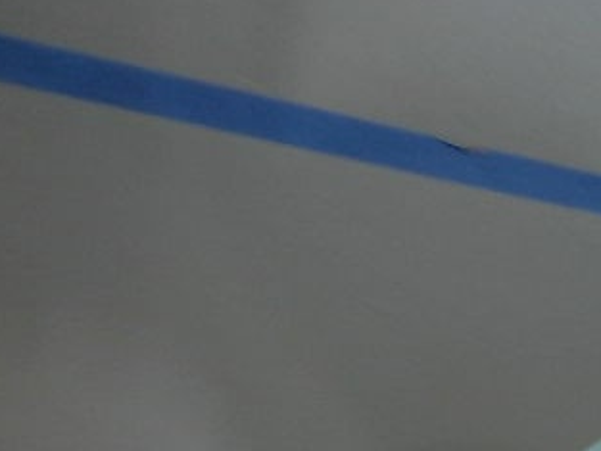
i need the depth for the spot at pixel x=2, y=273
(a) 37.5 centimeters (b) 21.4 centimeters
b
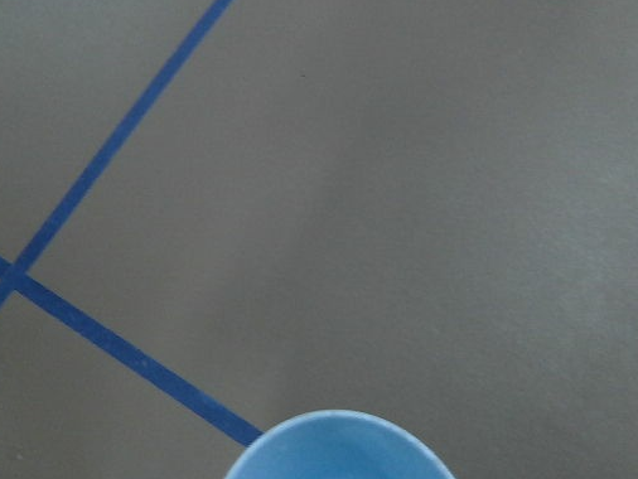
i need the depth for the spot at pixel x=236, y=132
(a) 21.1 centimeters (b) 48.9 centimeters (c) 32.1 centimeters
c
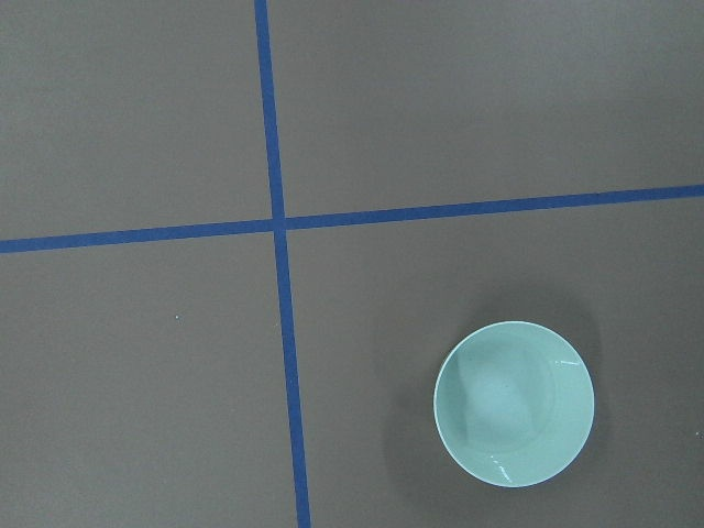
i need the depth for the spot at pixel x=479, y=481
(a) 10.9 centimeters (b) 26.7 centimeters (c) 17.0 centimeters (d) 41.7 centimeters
d
